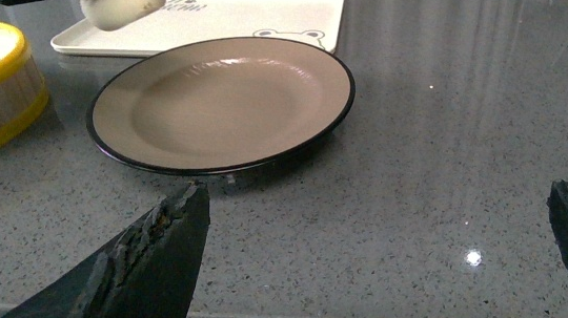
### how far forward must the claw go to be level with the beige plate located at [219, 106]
About 263 mm along the axis.

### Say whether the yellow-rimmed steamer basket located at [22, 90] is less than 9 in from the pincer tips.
No

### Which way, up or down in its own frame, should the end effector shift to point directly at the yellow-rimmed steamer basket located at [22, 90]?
It's down in the gripper's frame.

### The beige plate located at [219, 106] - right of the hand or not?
No

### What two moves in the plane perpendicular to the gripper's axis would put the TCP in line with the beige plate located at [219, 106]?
The gripper should go 118 mm to the left and 135 mm down.

